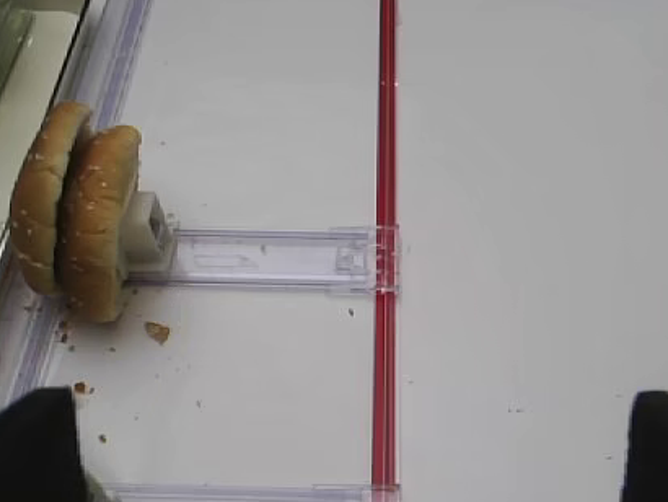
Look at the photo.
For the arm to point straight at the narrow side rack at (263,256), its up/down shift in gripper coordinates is 8.9 cm down.
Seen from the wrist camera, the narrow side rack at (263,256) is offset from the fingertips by 4.5 cm left.
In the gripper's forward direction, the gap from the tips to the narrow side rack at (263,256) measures 27.7 cm.
